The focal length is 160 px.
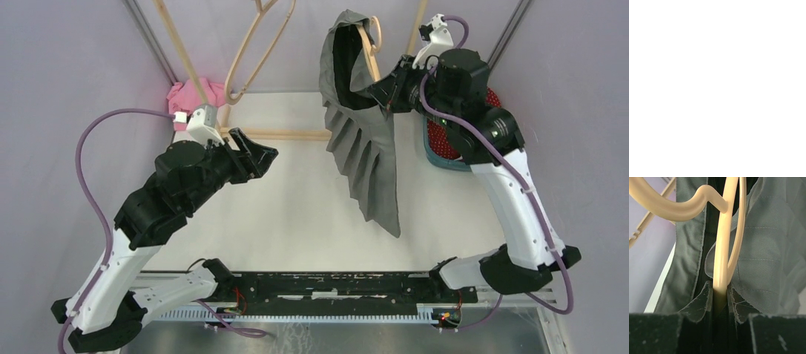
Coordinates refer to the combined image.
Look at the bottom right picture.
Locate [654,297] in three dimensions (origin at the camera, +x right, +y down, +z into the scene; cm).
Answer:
(-32.7, 16.8, 83.9)

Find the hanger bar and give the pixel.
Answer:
(723, 258)

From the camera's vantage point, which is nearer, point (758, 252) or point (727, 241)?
point (727, 241)

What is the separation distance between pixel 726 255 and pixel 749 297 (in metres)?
0.067

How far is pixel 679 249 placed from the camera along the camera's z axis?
0.679 feet

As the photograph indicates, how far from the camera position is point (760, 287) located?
0.563ft

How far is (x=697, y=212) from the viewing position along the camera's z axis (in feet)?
0.319

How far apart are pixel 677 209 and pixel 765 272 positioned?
0.122m

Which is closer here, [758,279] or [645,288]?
[758,279]

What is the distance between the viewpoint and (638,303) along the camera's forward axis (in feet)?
2.839

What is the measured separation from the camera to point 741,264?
0.583 feet

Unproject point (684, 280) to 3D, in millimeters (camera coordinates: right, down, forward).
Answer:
(-39, 18, 192)

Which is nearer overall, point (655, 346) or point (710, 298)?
point (655, 346)

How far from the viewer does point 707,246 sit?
0.646 feet

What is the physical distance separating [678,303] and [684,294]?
1.1 cm

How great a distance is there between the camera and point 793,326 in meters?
0.032

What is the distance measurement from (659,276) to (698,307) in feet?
2.978

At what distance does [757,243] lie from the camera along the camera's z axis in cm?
17.8
